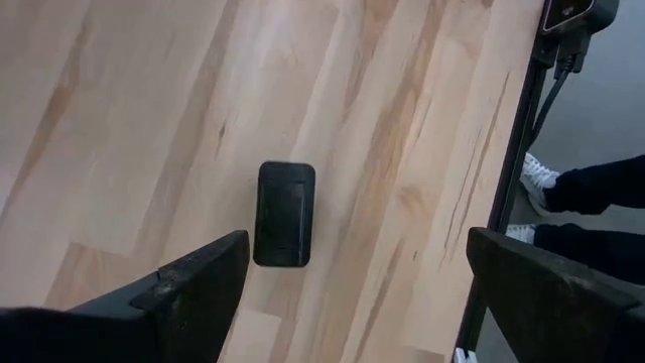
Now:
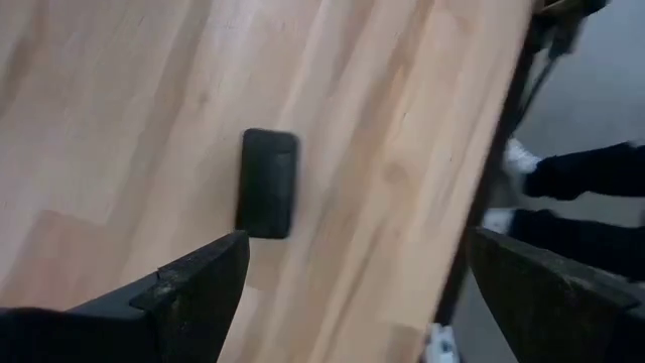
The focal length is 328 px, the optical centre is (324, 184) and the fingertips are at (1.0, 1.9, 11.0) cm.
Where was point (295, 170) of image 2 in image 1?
[311, 199]
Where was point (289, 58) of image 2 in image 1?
[302, 92]
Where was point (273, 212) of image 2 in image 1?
[290, 241]
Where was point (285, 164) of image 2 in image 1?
[301, 194]
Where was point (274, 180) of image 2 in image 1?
[290, 210]
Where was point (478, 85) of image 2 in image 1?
[487, 104]
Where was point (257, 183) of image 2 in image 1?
[274, 213]
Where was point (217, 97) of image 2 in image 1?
[233, 132]
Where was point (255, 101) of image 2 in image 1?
[270, 134]
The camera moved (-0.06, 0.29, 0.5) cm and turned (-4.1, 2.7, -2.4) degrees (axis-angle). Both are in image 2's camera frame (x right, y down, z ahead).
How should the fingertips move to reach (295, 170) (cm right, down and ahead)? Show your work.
Same point in image 1: (311, 199)
Lens distortion: small
With the camera's turn undone = (311, 199) rotated by (4.1, -2.7, 2.4) degrees = (295, 175)
Disparity in y = 175 - 170 = 5 px, too small to triangulate
Depth ≈ 17.6 cm
Right of the camera = (x - centre x) × depth / focal length = (295 - 324) × 17.6 / 328 = -1.6 cm
Down from the camera = (y - centre y) × depth / focal length = (170 - 184) × 17.6 / 328 = -0.8 cm
Offset = (right, down, depth) - fingertips = (-1.6, -0.8, 17.6) - (1.0, 1.9, 11.0) = (-2.6, -2.7, 6.6) cm
Would the fingertips close on that exact spot? no
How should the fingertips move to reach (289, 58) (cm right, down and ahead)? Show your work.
Same point in image 1: (302, 92)
Lens distortion: small
With the camera's turn undone = (302, 92) rotated by (4.1, -2.7, 2.4) degrees = (290, 64)
Disparity in y = 64 - 58 = 6 px, too small to triangulate
Depth ≈ 25.3 cm
Right of the camera = (x - centre x) × depth / focal length = (289 - 324) × 25.3 / 328 = -2.7 cm
Down from the camera = (y - centre y) × depth / focal length = (58 - 184) × 25.3 / 328 = -9.7 cm
Offset = (right, down, depth) - fingertips = (-2.7, -9.7, 25.3) - (1.0, 1.9, 11.0) = (-3.7, -11.6, 14.3) cm
Would the fingertips close on that exact spot? no
